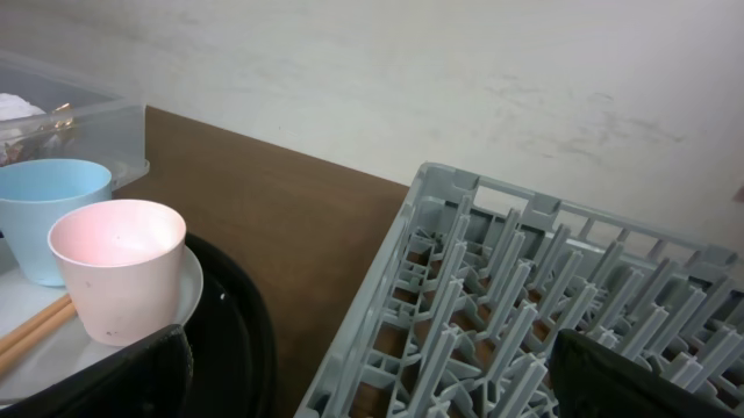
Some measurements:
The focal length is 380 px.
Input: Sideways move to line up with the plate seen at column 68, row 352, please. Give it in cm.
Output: left: 20.7cm
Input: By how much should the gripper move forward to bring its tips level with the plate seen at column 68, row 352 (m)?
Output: 0.119m
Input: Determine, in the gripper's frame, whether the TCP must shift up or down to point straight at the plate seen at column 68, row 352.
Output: down
